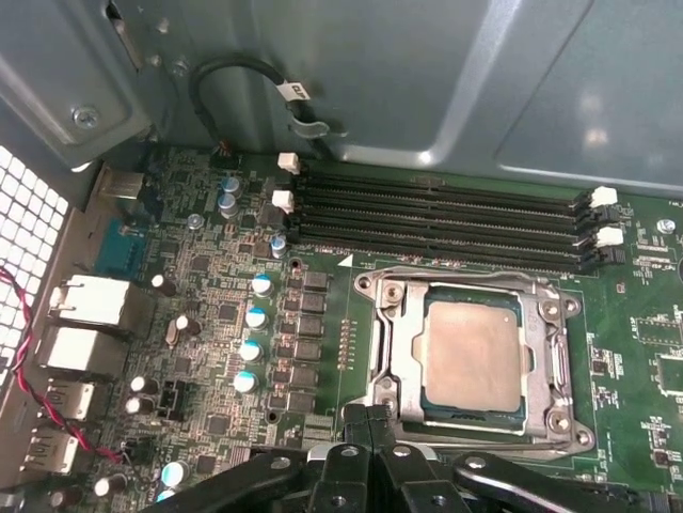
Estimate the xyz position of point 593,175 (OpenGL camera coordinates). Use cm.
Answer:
(12.5, 4.2, -20.6)

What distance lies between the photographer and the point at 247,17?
5.76 inches

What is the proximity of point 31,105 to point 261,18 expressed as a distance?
0.078 m

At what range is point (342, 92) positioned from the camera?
6.97 inches

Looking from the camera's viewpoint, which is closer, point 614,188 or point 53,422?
point 53,422

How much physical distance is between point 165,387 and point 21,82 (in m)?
0.111

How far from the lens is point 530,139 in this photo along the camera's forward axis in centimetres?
18.7

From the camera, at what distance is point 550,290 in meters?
0.189

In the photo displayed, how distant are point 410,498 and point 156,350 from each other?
5.12 inches

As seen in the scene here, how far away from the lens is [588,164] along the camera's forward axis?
199mm

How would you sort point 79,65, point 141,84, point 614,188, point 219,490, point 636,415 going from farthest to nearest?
1. point 614,188
2. point 636,415
3. point 141,84
4. point 79,65
5. point 219,490

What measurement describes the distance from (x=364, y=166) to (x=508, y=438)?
13.8 cm

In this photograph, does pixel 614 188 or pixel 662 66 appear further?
pixel 614 188

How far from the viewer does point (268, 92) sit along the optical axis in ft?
0.579

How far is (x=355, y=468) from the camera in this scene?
101mm

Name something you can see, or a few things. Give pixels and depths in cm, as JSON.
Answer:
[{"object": "silver cpu cover", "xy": [390, 342], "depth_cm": 17.8}]

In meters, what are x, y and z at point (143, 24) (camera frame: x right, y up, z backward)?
(-0.066, 0.080, -0.141)

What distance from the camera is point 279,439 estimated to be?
167 mm
